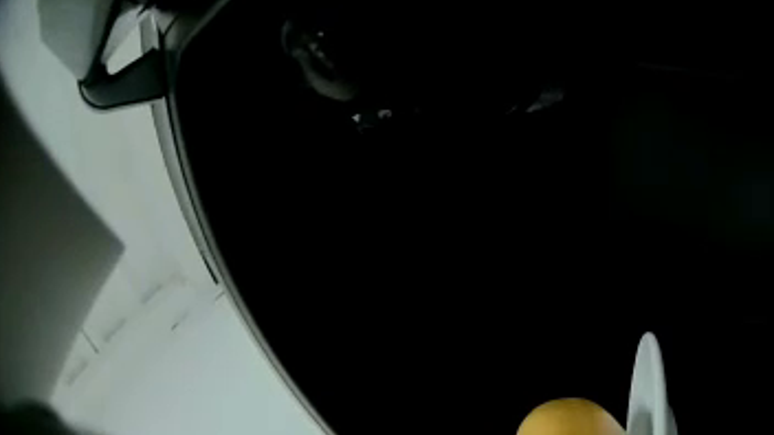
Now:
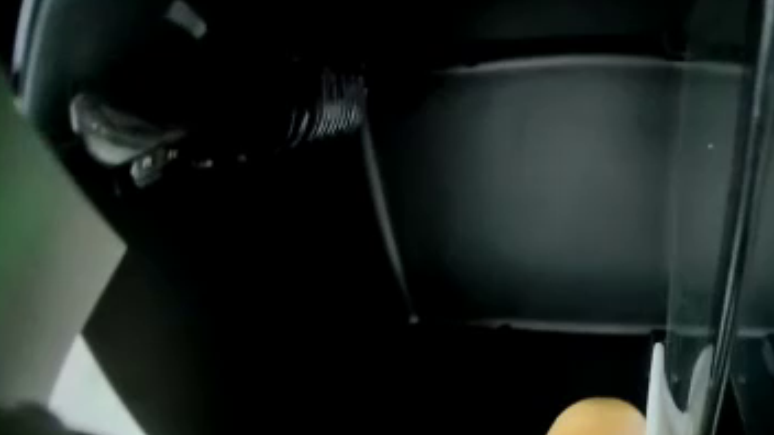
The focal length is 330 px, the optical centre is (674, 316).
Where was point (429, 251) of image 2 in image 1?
[576, 224]
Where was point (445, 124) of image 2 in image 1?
[619, 111]
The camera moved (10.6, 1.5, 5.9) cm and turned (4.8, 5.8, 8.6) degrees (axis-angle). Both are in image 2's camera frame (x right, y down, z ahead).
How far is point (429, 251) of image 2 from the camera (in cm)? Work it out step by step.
In image 1: (576, 224)
Lens distortion: too large to triangulate
Depth by eye ~ 32.7 cm
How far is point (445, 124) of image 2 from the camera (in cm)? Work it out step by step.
In image 1: (619, 111)
Lens distortion: too large to triangulate
Depth by eye ~ 26.0 cm
